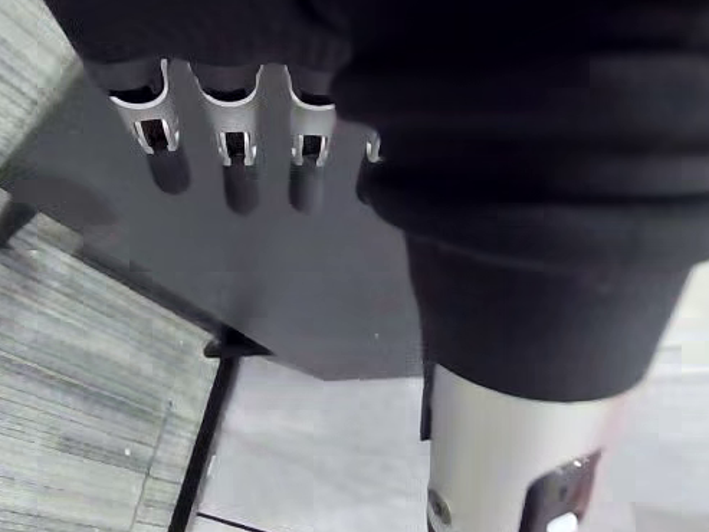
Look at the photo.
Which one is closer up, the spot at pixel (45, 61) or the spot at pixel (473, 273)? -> The spot at pixel (473, 273)
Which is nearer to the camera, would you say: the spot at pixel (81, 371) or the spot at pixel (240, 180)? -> The spot at pixel (240, 180)
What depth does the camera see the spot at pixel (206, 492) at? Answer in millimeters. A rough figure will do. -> About 679 millimetres
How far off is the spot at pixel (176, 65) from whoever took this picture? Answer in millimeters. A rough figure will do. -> About 207 millimetres
